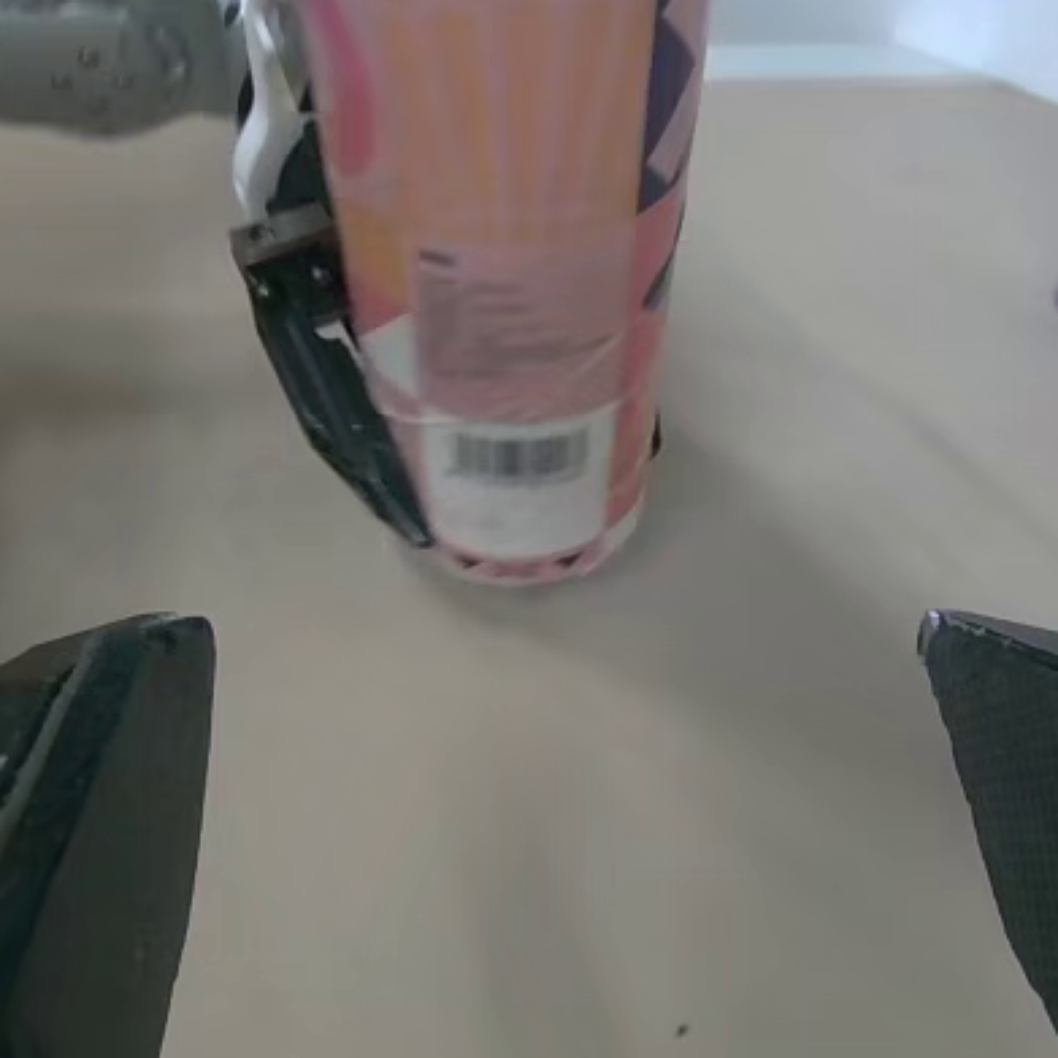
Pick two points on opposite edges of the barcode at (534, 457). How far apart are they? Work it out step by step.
True span: about 2.7 cm
Opposite edges: (452, 461), (587, 455)
Span in the image = sqrt((587 - 452)^2 + (461 - 455)^2) = 135 px
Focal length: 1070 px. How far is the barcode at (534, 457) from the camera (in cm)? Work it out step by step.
Distance = focal length * true span / span in the image = 1070 * 2.7 / 135 = 21.4 cm
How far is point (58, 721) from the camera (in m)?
0.07
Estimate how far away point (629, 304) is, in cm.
19.3
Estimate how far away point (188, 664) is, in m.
0.09
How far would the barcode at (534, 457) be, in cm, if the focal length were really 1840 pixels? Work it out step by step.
Distance = focal length * true span / span in the image = 1840 * 2.7 / 135 = 36.8 cm
